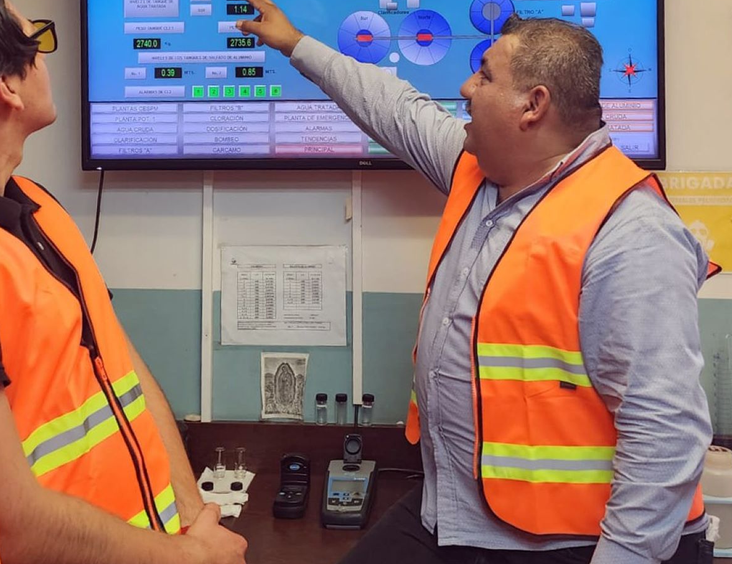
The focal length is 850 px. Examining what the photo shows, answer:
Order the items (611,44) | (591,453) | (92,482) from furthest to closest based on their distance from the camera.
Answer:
(611,44) → (591,453) → (92,482)

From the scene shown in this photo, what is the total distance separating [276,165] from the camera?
7.25 feet

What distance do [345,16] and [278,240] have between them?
2.06 ft

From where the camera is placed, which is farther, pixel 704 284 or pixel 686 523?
pixel 704 284

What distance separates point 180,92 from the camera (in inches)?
86.6

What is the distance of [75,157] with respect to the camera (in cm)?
233

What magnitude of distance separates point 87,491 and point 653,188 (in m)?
1.13

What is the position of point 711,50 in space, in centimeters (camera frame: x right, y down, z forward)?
(89, -60, 215)

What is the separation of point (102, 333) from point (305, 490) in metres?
0.93

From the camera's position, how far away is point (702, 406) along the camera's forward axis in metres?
1.49

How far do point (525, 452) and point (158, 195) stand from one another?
128cm

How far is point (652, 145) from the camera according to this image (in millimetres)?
2121

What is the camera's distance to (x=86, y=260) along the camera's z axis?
4.84 feet

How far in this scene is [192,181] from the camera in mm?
2319

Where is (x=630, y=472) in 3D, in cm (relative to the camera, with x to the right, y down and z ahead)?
(45, 32, 147)

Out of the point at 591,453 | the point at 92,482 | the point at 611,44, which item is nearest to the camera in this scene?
the point at 92,482

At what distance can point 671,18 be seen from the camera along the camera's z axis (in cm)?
215

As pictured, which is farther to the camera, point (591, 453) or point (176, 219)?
point (176, 219)

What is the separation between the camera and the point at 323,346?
7.65 feet

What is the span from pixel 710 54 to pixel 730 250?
0.51 m

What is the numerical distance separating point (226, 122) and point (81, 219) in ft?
1.68

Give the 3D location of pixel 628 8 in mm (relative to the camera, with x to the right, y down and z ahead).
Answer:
(662, -689, 2079)

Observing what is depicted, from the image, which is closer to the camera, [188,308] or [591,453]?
[591,453]
